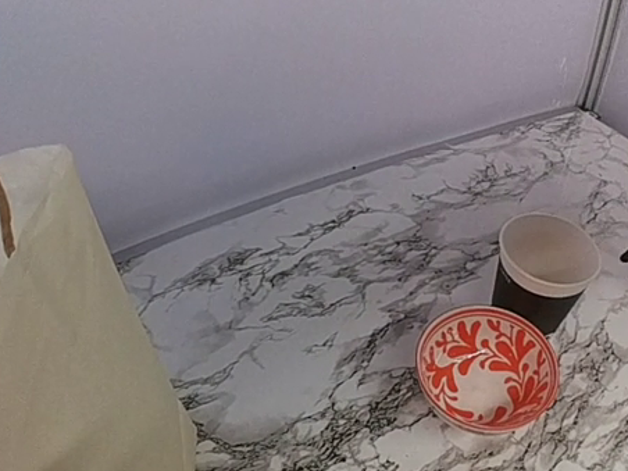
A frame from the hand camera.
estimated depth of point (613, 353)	386 mm
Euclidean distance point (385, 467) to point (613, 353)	255 mm
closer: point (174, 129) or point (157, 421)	point (157, 421)
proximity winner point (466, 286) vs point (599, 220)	point (466, 286)
